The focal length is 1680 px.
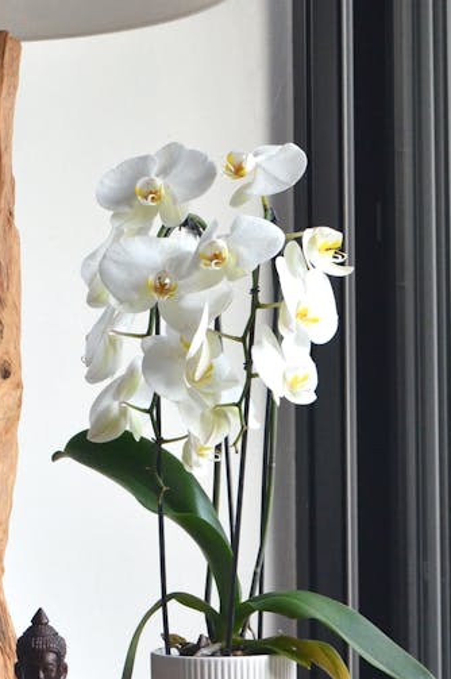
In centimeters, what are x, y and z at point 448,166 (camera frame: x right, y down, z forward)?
(24, -18, 181)

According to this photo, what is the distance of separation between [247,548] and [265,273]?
0.34m

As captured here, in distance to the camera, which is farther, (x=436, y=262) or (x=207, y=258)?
(x=436, y=262)

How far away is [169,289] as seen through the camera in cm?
119

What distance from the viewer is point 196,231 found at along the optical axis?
48.4 inches

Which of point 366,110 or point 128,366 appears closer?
point 128,366

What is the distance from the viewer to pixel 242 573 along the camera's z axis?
2.04 meters

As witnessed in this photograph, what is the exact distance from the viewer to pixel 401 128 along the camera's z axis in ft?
6.34

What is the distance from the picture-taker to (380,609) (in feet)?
6.31

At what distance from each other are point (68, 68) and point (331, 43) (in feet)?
1.05

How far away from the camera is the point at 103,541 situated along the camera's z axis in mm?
2030

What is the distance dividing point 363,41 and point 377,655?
99 cm

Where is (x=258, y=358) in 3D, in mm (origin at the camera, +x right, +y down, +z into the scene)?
(24, 14, 1217)

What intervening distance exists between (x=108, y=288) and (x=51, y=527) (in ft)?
2.89

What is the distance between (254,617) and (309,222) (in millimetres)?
518

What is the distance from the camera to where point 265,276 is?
2098 millimetres

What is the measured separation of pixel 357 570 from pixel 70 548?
1.14ft

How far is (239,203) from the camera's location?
122 cm

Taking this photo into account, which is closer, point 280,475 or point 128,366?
point 128,366

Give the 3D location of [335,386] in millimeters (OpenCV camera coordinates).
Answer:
(132, 57, 2019)

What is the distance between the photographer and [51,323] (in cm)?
203
